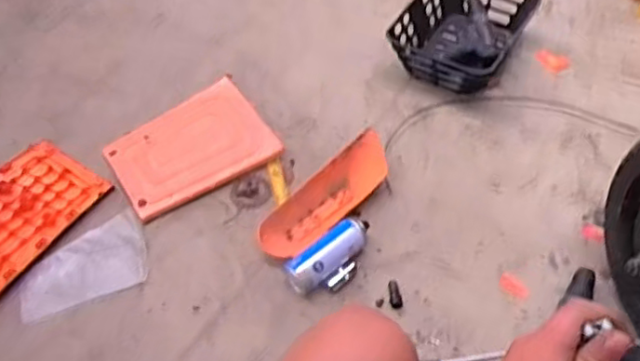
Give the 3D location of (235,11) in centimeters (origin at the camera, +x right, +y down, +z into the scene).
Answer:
(-23.4, -46.9, 175.3)

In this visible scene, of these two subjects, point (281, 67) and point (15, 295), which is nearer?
point (15, 295)

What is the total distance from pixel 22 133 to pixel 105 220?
0.339 m

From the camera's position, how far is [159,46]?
65.39 inches

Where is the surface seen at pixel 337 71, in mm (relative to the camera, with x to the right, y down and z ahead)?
(43, -272, 1565)

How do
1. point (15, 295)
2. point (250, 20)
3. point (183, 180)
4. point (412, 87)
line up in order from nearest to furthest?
point (15, 295)
point (183, 180)
point (412, 87)
point (250, 20)

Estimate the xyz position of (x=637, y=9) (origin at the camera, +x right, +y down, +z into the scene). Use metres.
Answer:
(0.843, -0.453, 1.653)

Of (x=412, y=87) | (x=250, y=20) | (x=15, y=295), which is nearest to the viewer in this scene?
(x=15, y=295)

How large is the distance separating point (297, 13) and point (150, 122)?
0.564 metres

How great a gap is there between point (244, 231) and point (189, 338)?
245mm

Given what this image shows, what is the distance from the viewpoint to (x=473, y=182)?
4.379 feet

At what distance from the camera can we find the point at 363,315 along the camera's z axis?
56.8cm

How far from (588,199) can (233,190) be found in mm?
744

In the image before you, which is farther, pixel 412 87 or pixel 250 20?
pixel 250 20

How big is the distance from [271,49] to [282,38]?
0.055m

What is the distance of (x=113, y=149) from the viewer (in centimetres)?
137.8

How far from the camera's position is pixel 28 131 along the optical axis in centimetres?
142.7

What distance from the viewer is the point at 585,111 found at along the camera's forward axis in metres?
1.437

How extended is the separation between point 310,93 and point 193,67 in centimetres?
31.3

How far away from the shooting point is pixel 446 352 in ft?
3.605

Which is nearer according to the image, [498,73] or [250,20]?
[498,73]

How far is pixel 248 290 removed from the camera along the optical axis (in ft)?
3.891

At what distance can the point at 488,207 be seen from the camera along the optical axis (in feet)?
4.240
